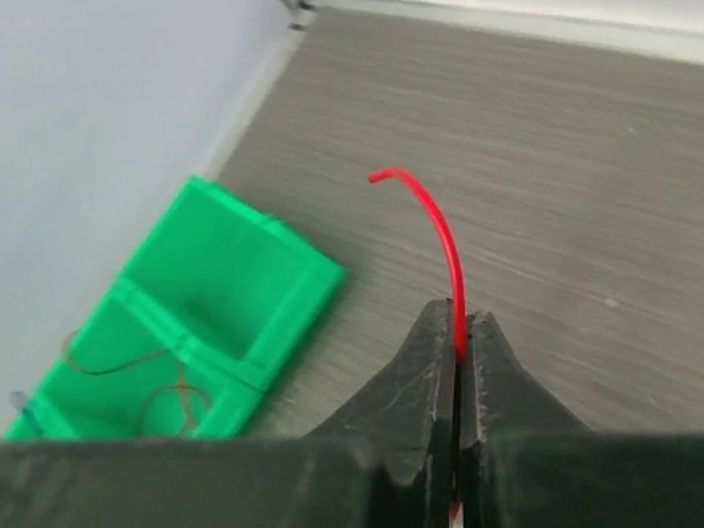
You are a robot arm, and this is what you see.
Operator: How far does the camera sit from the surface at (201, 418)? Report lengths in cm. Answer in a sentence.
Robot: The estimated depth of the surface at (201, 418) from the camera is 65.2 cm.
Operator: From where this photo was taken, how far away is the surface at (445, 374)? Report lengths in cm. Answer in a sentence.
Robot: The estimated depth of the surface at (445, 374) from the camera is 10.4 cm.
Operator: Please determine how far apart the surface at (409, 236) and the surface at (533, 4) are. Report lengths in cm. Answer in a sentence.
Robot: The actual distance between the surface at (409, 236) and the surface at (533, 4) is close to 25.1 cm.
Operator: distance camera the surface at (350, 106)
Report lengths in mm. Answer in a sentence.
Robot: The camera sees the surface at (350, 106) at a depth of 716 mm.
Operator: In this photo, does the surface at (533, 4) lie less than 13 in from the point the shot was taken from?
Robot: no
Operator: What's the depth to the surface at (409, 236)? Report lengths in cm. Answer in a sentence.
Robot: The estimated depth of the surface at (409, 236) from the camera is 60.6 cm.
